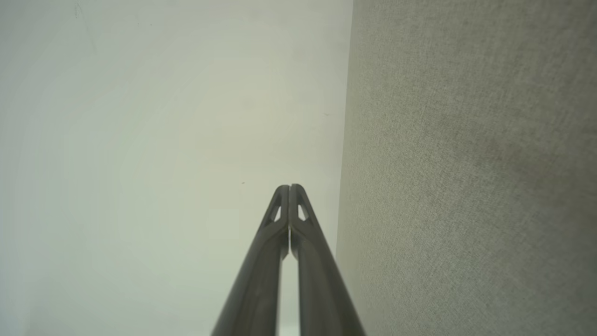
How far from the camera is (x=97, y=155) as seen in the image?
1.584 feet

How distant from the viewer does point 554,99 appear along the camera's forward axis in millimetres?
98

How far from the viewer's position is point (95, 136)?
18.63 inches

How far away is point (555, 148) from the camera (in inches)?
3.93

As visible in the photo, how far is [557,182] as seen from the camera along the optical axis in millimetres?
102

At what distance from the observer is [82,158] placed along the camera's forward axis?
47.8 centimetres
